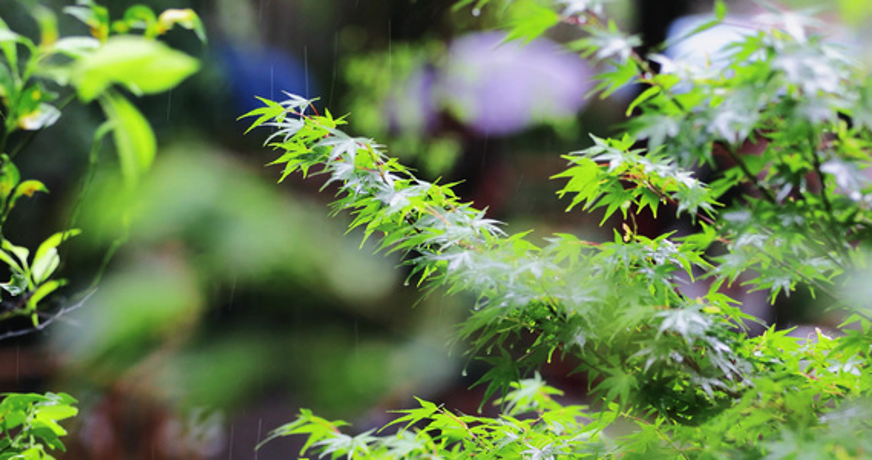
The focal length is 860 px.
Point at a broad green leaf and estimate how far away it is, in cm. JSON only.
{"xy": [132, 68], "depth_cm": 51.4}
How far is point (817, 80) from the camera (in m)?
0.624
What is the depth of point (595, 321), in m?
0.740
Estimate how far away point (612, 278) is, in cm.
75.1
